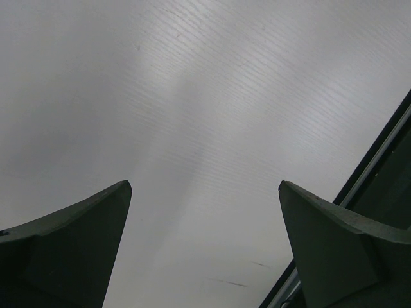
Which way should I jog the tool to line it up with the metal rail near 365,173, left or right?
right
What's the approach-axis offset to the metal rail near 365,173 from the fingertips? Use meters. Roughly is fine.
0.12 m
